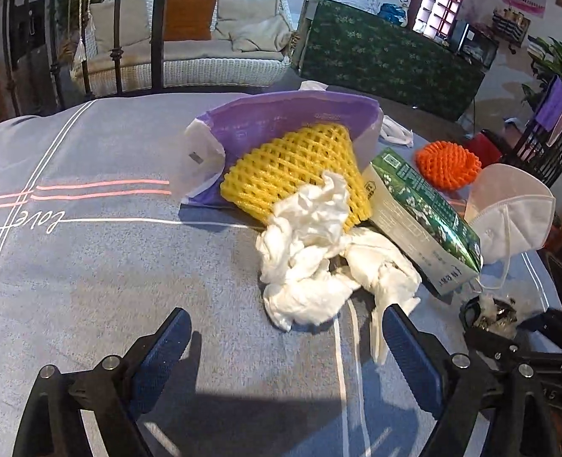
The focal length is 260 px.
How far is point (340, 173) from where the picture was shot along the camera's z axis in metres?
0.171

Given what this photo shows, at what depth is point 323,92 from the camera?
0.155 meters

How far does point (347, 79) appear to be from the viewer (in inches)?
73.00

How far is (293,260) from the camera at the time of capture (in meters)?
0.142

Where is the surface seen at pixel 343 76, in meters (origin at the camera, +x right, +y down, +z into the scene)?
(0.504, -1.250, 1.828)

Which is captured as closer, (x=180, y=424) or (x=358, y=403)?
(x=180, y=424)

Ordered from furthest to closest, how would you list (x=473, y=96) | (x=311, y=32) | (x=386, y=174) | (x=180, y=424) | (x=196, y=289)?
(x=473, y=96)
(x=311, y=32)
(x=386, y=174)
(x=196, y=289)
(x=180, y=424)

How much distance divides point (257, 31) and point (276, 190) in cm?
131.2

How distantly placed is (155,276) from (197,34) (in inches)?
61.40

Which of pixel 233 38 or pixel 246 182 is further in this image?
pixel 233 38

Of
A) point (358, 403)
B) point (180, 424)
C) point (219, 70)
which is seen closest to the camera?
point (180, 424)

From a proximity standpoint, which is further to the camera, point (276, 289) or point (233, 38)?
point (233, 38)

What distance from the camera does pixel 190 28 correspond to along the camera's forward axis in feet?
3.617

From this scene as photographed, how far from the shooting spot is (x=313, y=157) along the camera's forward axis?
0.561 feet

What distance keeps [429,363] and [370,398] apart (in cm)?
7.9

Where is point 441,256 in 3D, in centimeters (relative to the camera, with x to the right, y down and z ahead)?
(11.7, 2.0, 16.3)

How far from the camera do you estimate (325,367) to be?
13.0cm

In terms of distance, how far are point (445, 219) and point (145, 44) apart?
1594mm

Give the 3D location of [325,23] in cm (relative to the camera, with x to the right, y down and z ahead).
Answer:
(32.0, -155.1, 148.7)

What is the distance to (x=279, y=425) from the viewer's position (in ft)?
0.347

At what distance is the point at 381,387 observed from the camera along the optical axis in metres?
0.125

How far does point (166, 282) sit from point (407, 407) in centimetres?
16.9

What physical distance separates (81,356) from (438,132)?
2.375m
